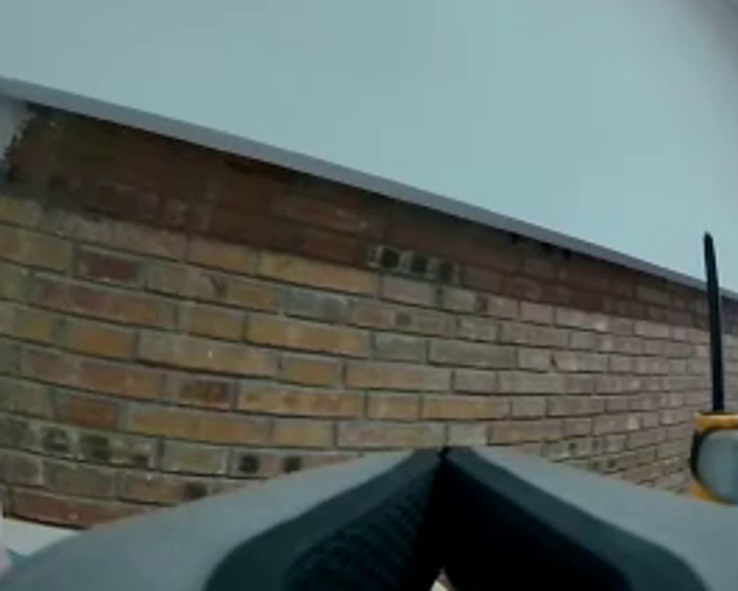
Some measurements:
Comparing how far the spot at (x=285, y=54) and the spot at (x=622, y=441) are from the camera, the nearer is the spot at (x=285, y=54).
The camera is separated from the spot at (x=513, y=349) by 95.3 cm.
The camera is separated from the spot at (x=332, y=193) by 80.5 cm.
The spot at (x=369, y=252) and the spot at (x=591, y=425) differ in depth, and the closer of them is the spot at (x=369, y=252).
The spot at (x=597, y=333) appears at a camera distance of 107.0 cm.
